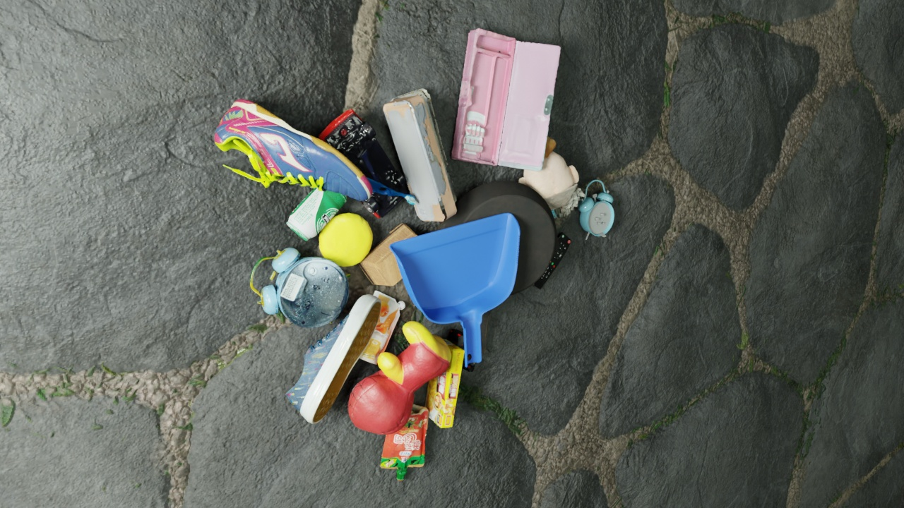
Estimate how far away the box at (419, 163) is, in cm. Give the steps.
Endpoints: (403, 94), (444, 220)
True size ≈ 22.5 cm
Size in pixels = √((444 − 403)² + (220 − 94)²) = 133 px
Focal length ≈ 650 px
Distance = focal length × true size ÷ size in pixels = 650 × 22.5 ÷ 133 = 110.0 cm
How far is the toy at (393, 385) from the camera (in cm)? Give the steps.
Endpoints: (433, 335), (360, 429)
True size ≈ 21.1 cm
Size in pixels = √((433 − 360)² + (429 − 335)²) = 119 px
Distance = focal length × true size ÷ size in pixels = 650 × 21.1 ÷ 119 = 115.3 cm
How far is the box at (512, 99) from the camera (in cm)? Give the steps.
Endpoints: (514, 38), (495, 166)
True size ≈ 23.6 cm
Size in pixels = √((514 − 495)² + (166 − 38)²) = 129 px
Distance = focal length × true size ÷ size in pixels = 650 × 23.6 ÷ 129 = 118.9 cm
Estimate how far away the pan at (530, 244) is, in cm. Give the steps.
Endpoints: (462, 193), (547, 269)
True size ≈ 21.4 cm
Size in pixels = √((547 − 462)² + (269 − 193)²) = 114 px
Distance = focal length × true size ÷ size in pixels = 650 × 21.4 ÷ 114 = 122.0 cm
